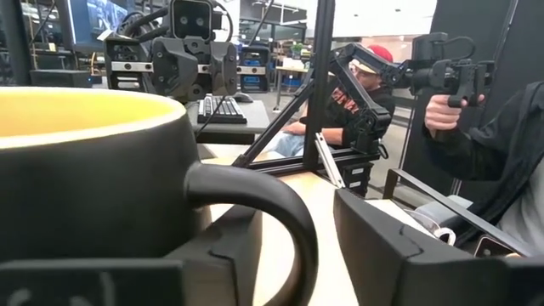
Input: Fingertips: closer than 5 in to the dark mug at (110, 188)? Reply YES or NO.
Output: YES
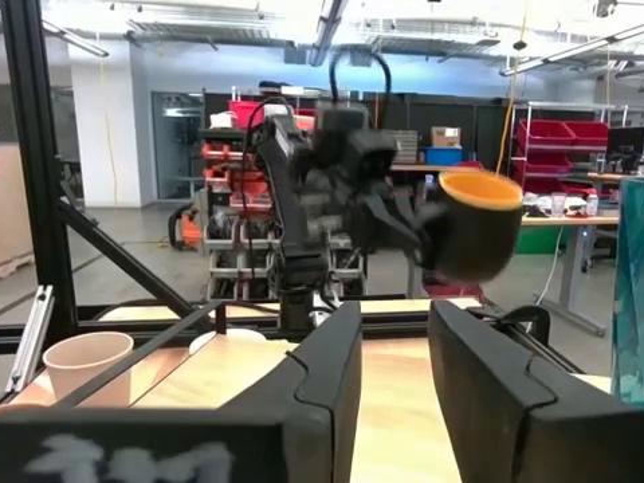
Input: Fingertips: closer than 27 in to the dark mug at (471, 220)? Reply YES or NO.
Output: YES
